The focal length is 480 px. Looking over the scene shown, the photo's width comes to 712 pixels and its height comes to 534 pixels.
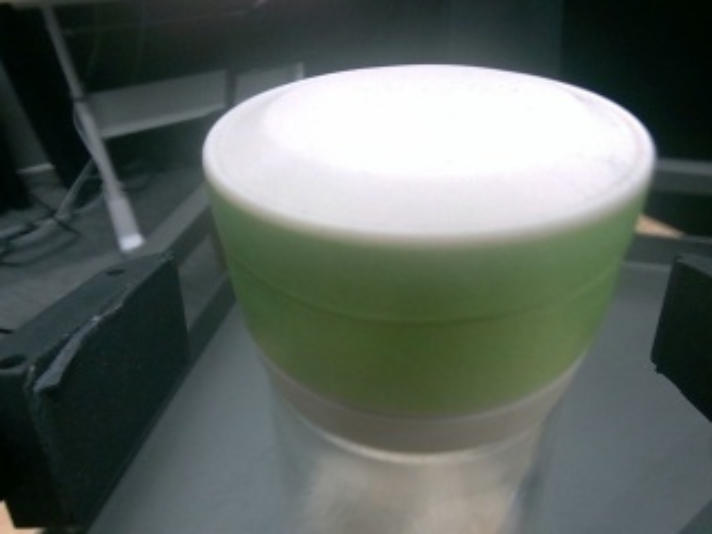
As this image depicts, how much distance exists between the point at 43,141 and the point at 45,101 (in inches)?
5.48

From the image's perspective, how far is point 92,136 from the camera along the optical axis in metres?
1.510

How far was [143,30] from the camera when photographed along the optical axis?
1.635 meters

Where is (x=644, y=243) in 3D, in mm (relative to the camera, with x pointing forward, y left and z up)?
(231, -143, 12)

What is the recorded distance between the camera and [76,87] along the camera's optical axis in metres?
1.437

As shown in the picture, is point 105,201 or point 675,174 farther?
point 105,201

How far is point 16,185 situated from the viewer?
5.676ft

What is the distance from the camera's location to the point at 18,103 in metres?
1.672

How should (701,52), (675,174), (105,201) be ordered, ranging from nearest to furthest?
(675,174) < (701,52) < (105,201)

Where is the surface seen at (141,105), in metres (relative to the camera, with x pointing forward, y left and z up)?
(1.614, 0.701, 0.529)

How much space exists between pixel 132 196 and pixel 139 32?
0.551m

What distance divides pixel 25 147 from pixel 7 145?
0.053 meters

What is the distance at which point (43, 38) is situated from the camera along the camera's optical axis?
153.3 centimetres

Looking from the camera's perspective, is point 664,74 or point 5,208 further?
point 5,208

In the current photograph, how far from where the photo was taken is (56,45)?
52.25 inches

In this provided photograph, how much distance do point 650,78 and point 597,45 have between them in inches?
5.19

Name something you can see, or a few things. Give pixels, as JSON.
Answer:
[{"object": "green jar", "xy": [426, 279]}, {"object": "white lid", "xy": [432, 143]}]

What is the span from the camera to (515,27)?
1007 mm
